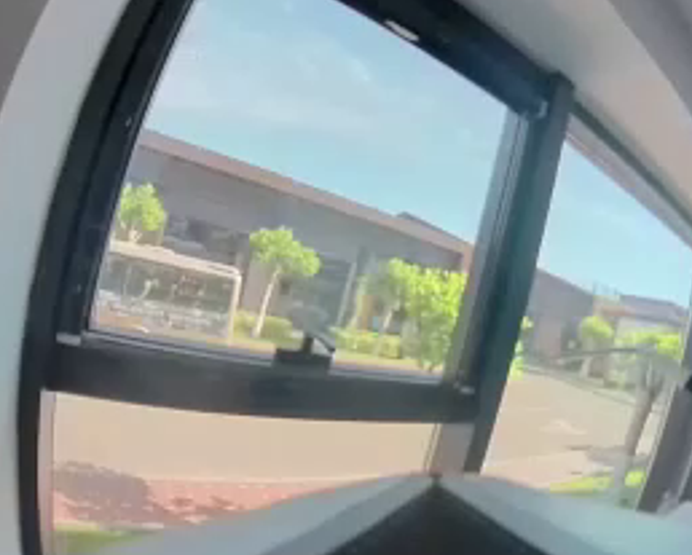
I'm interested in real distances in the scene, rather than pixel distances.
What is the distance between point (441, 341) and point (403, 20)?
0.68 meters

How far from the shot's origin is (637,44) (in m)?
0.65

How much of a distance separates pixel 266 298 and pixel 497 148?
0.65 metres

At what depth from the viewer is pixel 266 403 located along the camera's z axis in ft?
2.23

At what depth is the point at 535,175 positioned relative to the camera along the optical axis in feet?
2.78

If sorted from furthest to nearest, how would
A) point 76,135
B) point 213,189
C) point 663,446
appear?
point 663,446
point 213,189
point 76,135

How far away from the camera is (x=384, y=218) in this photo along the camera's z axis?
835mm

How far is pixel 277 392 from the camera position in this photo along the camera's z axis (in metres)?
0.69

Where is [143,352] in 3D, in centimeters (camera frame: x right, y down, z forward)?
(-31.1, 11.1, 60.4)

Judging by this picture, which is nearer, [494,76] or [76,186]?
[76,186]

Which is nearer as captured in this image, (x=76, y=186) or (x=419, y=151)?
(x=76, y=186)

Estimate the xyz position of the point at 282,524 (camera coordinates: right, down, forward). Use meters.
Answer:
(-0.015, 0.051, 0.077)

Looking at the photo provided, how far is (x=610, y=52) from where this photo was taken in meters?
0.71

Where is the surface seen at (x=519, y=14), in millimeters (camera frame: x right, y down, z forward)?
(344, -566, 727)

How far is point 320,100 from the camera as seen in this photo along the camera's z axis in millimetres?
762

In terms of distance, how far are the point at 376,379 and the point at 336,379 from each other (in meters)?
0.09

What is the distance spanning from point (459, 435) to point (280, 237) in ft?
1.93

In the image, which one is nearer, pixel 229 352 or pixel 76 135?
pixel 76 135

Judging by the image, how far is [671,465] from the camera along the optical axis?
5.361ft

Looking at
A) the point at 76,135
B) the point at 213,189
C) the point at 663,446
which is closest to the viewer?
the point at 76,135

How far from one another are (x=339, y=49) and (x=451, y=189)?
1.262 ft

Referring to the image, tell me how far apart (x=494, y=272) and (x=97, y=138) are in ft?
2.59

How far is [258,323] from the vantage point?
2.415 ft
